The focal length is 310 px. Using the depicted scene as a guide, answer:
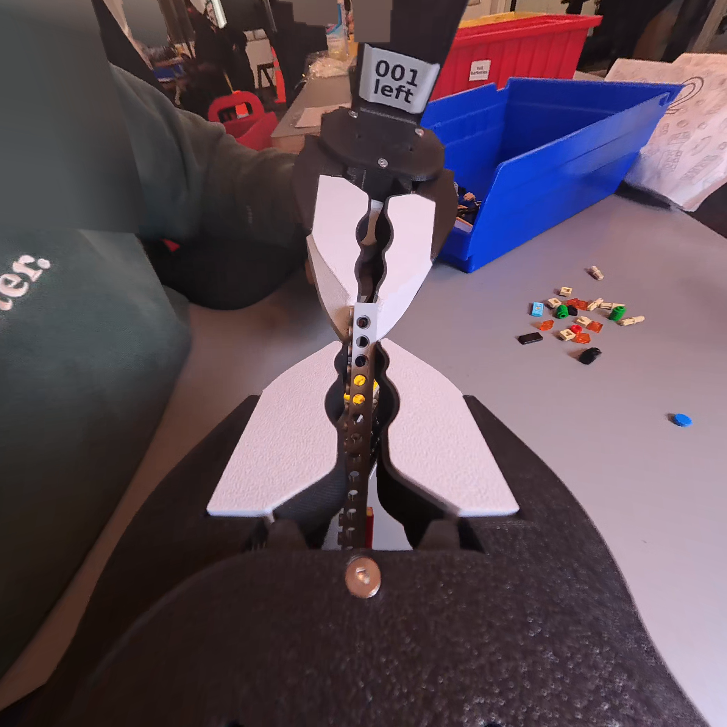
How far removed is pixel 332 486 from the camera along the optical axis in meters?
0.071

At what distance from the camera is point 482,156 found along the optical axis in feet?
1.529

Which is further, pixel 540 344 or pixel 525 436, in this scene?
pixel 540 344

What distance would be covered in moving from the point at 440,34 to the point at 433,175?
0.055 m

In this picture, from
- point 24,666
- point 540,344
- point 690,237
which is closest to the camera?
point 24,666

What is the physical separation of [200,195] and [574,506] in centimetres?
40.1

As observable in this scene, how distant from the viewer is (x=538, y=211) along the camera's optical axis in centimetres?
30.7

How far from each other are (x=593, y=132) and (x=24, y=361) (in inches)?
17.71

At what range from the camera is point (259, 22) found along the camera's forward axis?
9.512 ft

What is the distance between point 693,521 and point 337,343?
203 millimetres

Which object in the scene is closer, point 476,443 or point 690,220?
point 476,443

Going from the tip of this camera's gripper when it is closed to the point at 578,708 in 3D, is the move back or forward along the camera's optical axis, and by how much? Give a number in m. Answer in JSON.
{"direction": "back", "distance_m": 0.107}

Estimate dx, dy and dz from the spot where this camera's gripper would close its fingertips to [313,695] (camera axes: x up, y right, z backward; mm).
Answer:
(-50, -6, 106)

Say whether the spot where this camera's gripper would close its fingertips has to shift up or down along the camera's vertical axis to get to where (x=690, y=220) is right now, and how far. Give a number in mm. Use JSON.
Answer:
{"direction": "up", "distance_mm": 148}

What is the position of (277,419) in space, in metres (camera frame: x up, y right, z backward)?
(-0.016, -0.024, -0.086)

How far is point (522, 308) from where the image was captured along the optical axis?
10.70 inches

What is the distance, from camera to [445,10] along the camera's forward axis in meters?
0.131

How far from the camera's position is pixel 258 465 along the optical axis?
0.073 m

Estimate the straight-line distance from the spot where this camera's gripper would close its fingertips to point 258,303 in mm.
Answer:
213

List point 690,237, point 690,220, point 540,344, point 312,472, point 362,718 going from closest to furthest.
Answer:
1. point 362,718
2. point 312,472
3. point 540,344
4. point 690,237
5. point 690,220

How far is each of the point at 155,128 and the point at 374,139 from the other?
9.48 inches

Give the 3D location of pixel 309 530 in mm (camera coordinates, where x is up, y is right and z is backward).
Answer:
(-40, -13, -73)

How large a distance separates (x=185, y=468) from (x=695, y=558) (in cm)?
22.5

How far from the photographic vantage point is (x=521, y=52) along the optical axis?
635mm

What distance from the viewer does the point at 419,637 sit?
0.043 metres

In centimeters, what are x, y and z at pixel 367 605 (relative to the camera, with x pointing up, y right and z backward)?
(-3.7, 0.1, -4.6)

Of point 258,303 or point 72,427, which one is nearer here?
point 72,427
